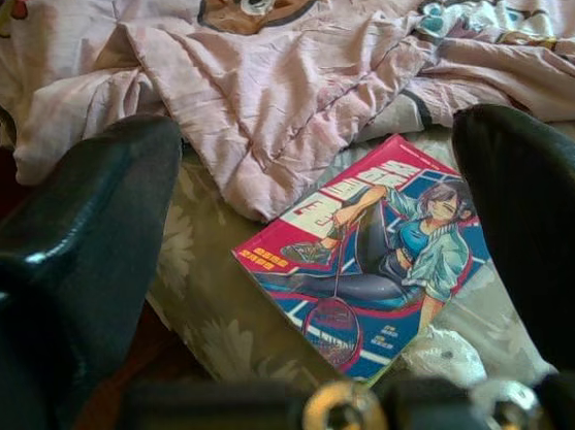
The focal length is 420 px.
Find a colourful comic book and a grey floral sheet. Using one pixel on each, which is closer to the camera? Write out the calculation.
Colourful comic book: at (362, 262), depth ≈ 28.8 cm
Grey floral sheet: at (204, 296), depth ≈ 31.9 cm
Comparison: 28.8 < 31.9
Answer: colourful comic book
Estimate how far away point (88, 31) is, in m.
0.422
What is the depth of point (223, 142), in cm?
34.1
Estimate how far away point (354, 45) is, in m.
0.410
